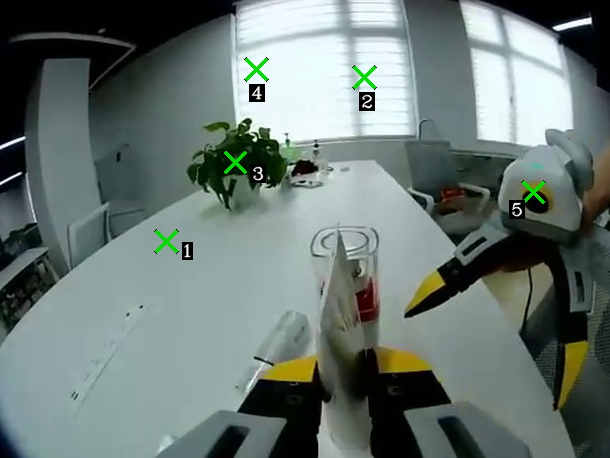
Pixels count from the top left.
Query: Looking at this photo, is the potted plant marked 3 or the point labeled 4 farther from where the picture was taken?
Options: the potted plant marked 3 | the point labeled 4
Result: the point labeled 4
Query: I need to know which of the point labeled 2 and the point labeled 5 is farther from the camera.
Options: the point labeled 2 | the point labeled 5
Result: the point labeled 2
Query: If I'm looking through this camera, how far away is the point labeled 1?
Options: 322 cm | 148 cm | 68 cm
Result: 68 cm
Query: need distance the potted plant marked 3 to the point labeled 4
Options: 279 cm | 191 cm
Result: 191 cm
